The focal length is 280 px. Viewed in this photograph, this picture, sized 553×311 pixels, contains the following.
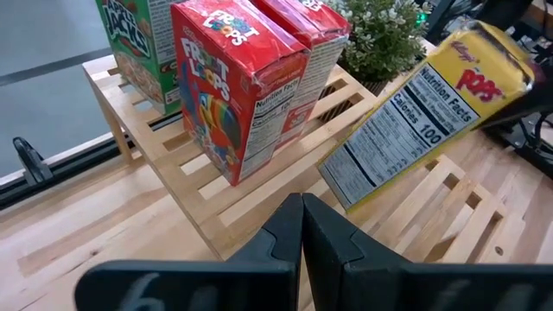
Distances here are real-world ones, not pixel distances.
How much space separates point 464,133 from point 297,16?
0.376ft

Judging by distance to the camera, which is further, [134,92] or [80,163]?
[80,163]

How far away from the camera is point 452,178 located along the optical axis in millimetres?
296

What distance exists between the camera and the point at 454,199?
276mm

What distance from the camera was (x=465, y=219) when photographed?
277 millimetres

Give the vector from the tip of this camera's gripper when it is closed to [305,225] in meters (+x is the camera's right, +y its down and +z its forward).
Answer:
(-0.002, 0.002, -0.024)

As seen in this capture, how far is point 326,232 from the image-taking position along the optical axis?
7.2cm

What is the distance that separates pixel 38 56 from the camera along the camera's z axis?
1.49 m

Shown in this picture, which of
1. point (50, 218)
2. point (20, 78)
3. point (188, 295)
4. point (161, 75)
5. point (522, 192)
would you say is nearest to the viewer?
point (188, 295)

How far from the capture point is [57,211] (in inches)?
13.64

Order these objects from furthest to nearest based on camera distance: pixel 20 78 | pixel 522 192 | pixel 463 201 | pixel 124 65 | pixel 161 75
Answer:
1. pixel 20 78
2. pixel 522 192
3. pixel 463 201
4. pixel 124 65
5. pixel 161 75

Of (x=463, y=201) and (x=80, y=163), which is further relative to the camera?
(x=80, y=163)

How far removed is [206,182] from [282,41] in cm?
13.1

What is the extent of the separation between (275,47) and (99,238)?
331mm

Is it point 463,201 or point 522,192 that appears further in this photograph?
point 522,192

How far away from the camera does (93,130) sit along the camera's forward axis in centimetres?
132.6

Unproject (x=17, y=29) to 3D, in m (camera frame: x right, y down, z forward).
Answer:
(-1.464, -0.721, 1.561)

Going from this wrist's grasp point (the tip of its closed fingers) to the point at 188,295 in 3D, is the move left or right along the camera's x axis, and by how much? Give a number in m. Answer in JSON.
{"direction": "left", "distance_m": 0.022}

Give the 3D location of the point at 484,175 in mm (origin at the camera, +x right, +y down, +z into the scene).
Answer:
(408, 35, 549)

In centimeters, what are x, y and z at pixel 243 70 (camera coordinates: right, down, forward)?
(-1.7, -4.3, 13.7)

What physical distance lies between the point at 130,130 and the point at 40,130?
140.6 cm

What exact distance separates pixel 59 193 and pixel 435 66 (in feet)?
1.42

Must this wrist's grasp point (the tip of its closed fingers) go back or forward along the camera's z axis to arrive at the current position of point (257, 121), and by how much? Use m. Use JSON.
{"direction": "forward", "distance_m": 0.055}

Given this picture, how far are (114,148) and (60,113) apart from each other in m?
1.26

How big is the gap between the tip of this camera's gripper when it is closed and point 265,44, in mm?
88

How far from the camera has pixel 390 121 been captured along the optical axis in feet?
0.58

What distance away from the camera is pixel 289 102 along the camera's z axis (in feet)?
0.59
